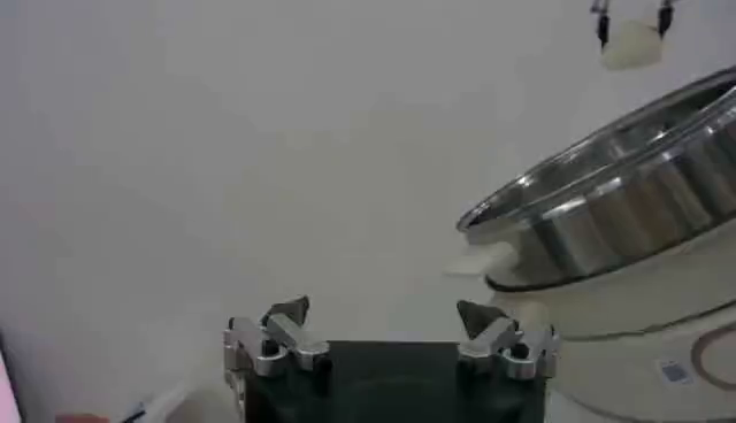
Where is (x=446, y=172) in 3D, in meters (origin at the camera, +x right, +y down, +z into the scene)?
(0.143, -0.068, 0.667)

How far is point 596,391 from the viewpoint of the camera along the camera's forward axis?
343 millimetres

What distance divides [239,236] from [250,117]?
0.639 ft

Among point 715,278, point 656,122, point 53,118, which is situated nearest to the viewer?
point 715,278

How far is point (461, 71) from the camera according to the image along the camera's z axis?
0.656 m

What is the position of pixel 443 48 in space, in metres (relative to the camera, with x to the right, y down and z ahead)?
(0.134, -0.281, 0.651)

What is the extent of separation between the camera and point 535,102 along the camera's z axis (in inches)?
26.27

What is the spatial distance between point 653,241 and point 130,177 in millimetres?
673

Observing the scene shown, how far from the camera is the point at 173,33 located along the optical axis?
59.7 cm

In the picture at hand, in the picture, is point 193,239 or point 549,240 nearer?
point 549,240

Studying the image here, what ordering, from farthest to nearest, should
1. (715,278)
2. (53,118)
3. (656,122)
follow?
(53,118) > (656,122) > (715,278)

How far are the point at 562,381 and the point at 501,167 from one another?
0.390 m

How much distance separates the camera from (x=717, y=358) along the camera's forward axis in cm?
27.4

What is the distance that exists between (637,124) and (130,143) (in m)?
0.718

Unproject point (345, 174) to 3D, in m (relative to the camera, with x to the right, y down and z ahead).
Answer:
(-0.034, -0.064, 0.645)

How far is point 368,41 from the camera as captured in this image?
2.106ft

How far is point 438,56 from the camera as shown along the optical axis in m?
0.652

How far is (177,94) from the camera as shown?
602mm

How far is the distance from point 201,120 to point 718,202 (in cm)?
63.1

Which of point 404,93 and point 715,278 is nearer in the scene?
point 715,278

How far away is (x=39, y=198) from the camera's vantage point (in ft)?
1.932

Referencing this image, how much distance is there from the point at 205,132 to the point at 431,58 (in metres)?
0.399
